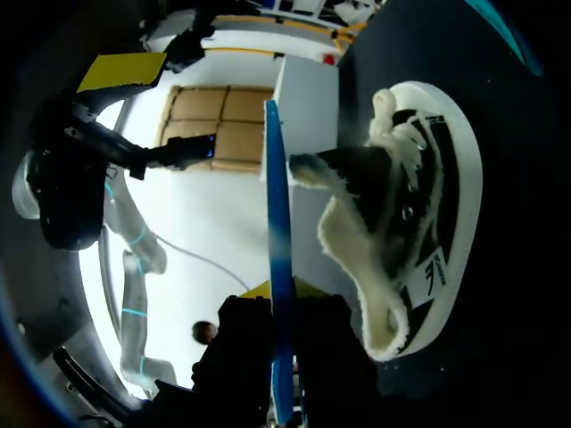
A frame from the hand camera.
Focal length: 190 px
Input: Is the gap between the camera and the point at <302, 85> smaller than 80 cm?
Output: Yes
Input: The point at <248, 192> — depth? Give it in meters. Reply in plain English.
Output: The depth of the point at <248, 192> is 1.539 m.
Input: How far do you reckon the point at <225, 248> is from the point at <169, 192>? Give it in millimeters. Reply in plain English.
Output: The estimated distance from the point at <169, 192> to the point at <225, 248> is 697 mm.
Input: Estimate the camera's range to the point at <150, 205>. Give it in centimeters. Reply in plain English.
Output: Relative to the camera, the point at <150, 205> sits at a depth of 138.9 cm.
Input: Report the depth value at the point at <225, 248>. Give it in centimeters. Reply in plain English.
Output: The range from the camera to the point at <225, 248> is 151.0 cm.
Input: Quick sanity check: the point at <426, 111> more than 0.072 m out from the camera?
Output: Yes
